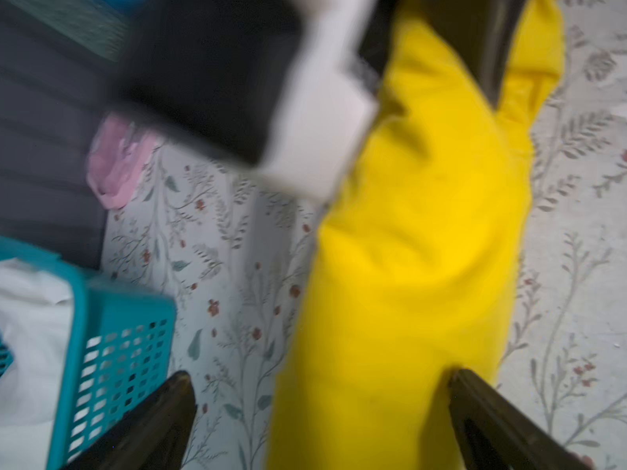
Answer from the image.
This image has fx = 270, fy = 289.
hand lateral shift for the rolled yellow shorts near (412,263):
Right 31 mm.
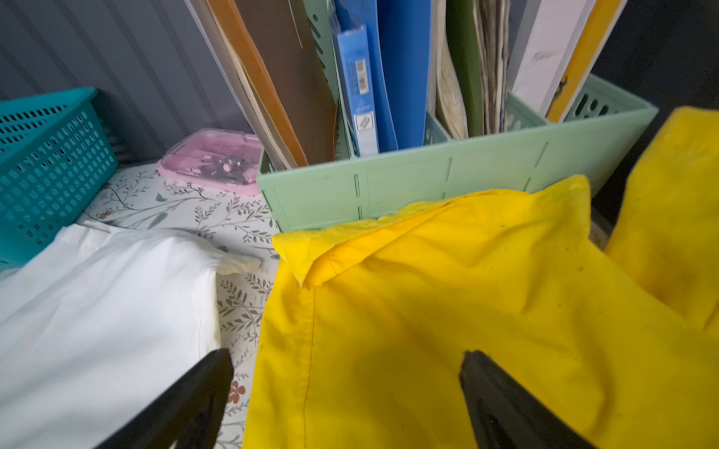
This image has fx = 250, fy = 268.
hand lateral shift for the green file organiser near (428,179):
Right 67 mm.
